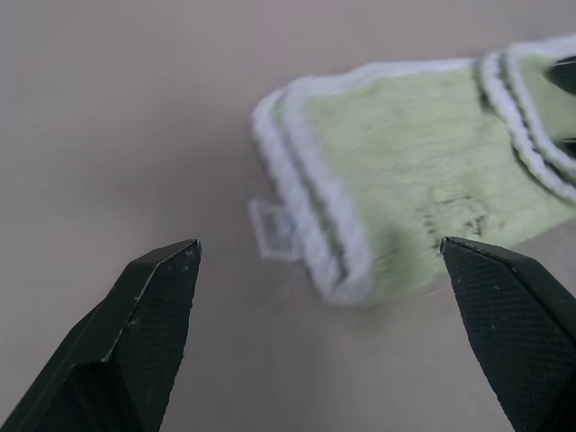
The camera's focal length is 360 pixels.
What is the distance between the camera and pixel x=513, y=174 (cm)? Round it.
16 centimetres
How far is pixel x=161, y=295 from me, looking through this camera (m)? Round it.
0.07 metres
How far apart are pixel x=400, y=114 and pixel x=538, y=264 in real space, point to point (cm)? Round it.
10 centimetres
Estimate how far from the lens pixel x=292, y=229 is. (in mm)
136 millimetres
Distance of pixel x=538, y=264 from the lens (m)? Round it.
0.07 metres
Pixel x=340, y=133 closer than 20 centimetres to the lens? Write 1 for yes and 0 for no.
1
